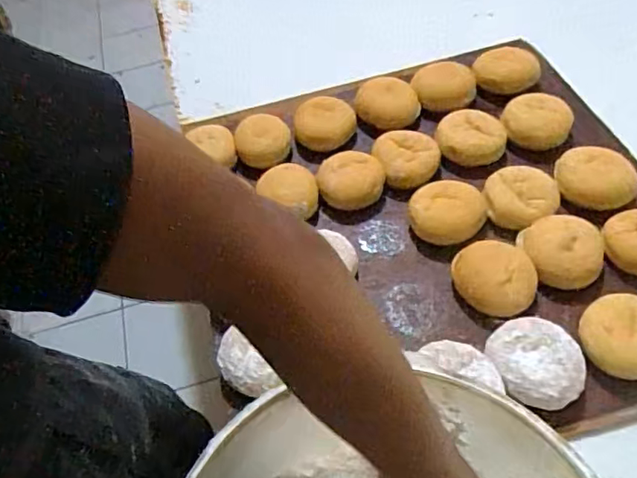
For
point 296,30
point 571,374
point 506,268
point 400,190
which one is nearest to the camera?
point 571,374

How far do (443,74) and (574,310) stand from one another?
1.303ft

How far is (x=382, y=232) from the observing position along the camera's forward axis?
0.691 meters

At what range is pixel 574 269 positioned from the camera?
614 millimetres

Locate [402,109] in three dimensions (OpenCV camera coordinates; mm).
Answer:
(121, -186, 802)

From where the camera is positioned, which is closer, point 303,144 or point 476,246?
point 476,246

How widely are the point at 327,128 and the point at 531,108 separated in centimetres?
27.8

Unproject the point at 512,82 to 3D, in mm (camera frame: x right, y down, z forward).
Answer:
(284, -230, 827)

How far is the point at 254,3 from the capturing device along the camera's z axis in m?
1.542

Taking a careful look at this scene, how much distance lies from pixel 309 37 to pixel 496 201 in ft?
3.710

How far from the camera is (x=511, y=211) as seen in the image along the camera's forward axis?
0.677m

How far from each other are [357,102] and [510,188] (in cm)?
25.8

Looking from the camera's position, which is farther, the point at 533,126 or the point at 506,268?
the point at 533,126

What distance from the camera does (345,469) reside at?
16.70 inches

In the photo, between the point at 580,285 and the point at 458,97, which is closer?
the point at 580,285

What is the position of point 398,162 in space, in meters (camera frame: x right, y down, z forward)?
(0.105, -0.100, 0.729)

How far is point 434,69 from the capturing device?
84.5cm

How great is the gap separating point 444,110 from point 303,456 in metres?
0.555

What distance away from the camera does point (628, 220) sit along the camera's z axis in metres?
0.649

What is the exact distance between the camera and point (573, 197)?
0.690 m

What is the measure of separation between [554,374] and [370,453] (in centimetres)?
28.4

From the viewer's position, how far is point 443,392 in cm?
35.4

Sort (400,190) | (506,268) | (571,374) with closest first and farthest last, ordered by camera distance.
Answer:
1. (571,374)
2. (506,268)
3. (400,190)
